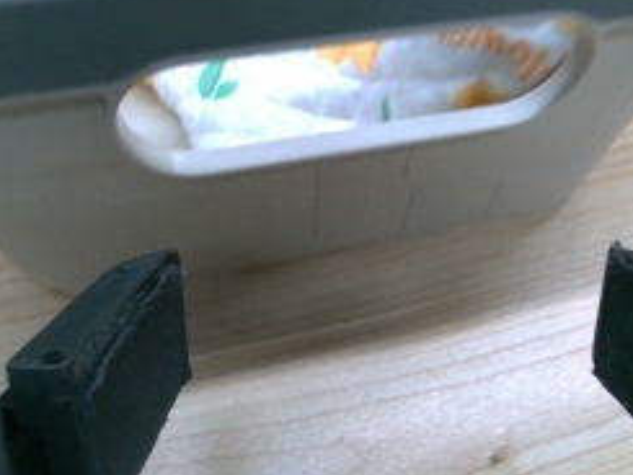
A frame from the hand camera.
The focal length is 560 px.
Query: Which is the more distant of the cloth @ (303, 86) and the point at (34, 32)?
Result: the cloth @ (303, 86)
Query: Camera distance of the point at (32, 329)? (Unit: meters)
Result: around 0.149 meters
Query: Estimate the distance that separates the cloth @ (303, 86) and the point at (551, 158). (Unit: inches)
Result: around 2.6 inches
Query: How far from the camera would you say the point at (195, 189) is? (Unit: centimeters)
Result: around 11.4 centimeters
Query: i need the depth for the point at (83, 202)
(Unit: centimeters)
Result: around 11.3 centimeters
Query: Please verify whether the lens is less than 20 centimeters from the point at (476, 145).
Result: yes
